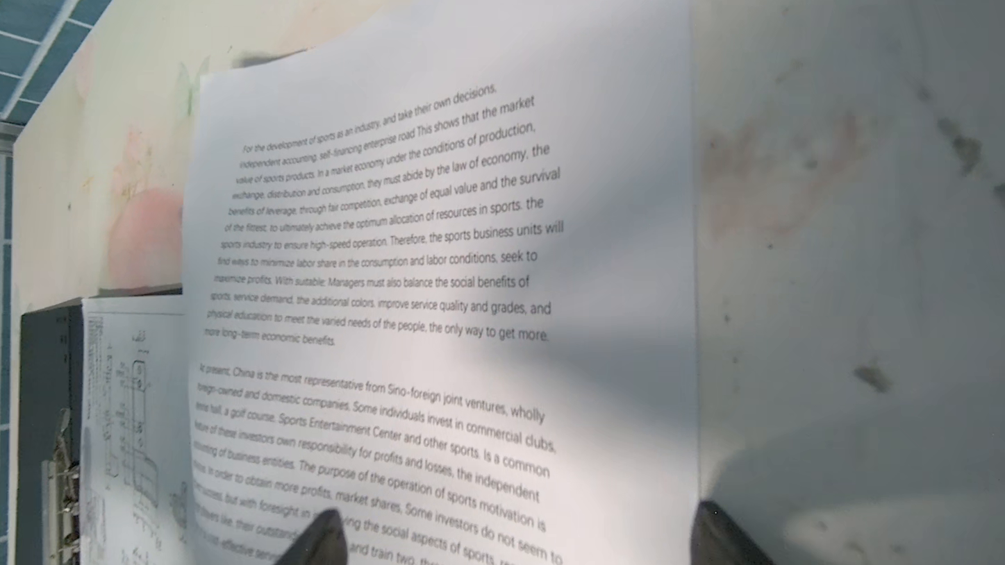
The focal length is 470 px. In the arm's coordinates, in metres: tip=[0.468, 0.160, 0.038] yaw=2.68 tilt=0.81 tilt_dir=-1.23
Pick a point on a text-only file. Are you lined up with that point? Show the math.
Text-only file: pixel (446, 260)
Spot straight below the gripper: (566, 487)
Offset right in the image ≈ -0.039 m
Offset up in the image ≈ 0.053 m
Image right, in the arm's axes = (cos(yaw), sin(yaw)) = (cos(2.68), sin(2.68)) = (-0.895, 0.445)
Image up, in the arm's axes = (-sin(yaw), cos(yaw)) = (-0.445, -0.895)
Move = offset right × image right + offset up × image up = -0.039 × (-0.895, 0.445) + 0.053 × (-0.445, -0.895) = (0.011, -0.065) m
Goal = tip + move = (0.468, 0.160) + (0.011, -0.065) = (0.479, 0.095) m
Distance to move = √(0.011² + (-0.065)²) = 0.066 m
Lined up (within 0.02 m)? 0.066 ≥ 0.02, so no
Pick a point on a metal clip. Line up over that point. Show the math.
Metal clip: pixel (61, 498)
Spot straight below the gripper: (566, 487)
Offset right in the image ≈ -0.413 m
Offset up in the image ≈ -0.094 m
Image right, in the arm's axes = (cos(yaw), sin(yaw)) = (cos(2.68), sin(2.68)) = (-0.895, 0.445)
Image up, in the arm's axes = (-sin(yaw), cos(yaw)) = (-0.445, -0.895)
Move = offset right × image right + offset up × image up = -0.413 × (-0.895, 0.445) + (-0.094) × (-0.445, -0.895) = (0.411, -0.100) m
Goal = tip + move = (0.468, 0.160) + (0.411, -0.100) = (0.879, 0.060) m
Distance to move = √(0.411² + (-0.100)²) = 0.423 m
Lined up to begin with (within 0.02 m)? 0.423 ≥ 0.02, so no
